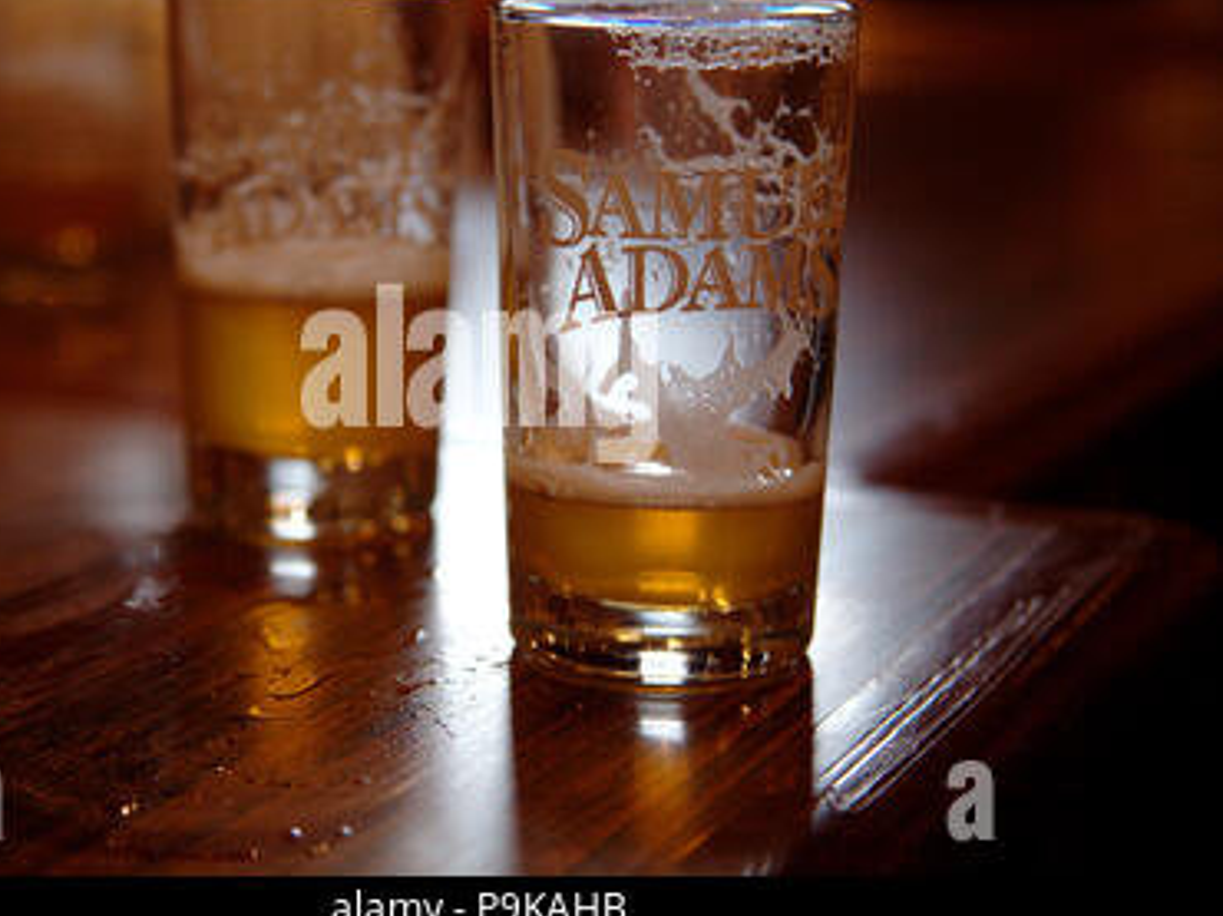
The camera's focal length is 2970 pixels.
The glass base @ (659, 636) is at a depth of 0.495 metres.
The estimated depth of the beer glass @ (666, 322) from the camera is 0.484 metres.
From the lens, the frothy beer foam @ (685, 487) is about 0.489 metres away.
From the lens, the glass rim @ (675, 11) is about 0.487 metres away.
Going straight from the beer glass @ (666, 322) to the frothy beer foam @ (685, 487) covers 0.028 metres.
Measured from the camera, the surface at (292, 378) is 0.583 metres away.
